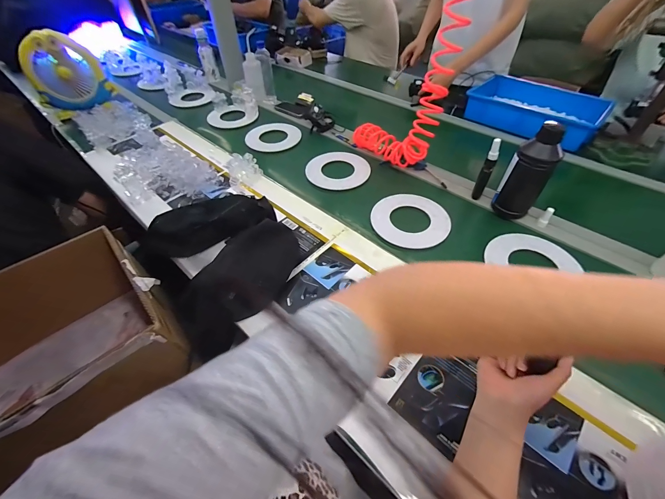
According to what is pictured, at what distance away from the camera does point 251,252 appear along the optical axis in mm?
589

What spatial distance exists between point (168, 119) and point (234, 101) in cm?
25.4

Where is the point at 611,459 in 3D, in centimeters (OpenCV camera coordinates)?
(38.8, 29.3, 40.0)

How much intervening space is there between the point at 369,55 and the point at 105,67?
131.9 centimetres

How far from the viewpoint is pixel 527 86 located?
1.140 m

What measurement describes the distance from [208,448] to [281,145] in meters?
0.979

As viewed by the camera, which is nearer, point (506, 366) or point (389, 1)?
point (506, 366)

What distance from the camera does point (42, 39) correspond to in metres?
0.938

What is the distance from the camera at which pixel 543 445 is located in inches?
16.24

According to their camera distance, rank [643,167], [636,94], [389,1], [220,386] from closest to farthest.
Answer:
1. [220,386]
2. [643,167]
3. [636,94]
4. [389,1]

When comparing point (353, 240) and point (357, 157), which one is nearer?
point (353, 240)

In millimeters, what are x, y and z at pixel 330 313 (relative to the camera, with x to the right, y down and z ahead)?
(-2, 52, 235)

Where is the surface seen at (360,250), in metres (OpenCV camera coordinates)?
(0.064, 0.001, 0.659)

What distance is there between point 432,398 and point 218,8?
4.515 feet

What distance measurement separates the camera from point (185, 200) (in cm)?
81.0

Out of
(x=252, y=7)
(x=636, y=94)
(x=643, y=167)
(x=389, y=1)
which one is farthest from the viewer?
(x=252, y=7)

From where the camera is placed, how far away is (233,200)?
2.459ft

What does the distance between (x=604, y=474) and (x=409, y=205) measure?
58.4 centimetres

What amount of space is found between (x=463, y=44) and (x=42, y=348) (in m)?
1.592

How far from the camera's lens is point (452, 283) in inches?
9.30

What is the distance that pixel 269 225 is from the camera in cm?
64.0

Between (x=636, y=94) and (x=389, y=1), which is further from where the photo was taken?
(x=389, y=1)

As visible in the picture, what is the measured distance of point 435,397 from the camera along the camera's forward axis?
0.455 metres
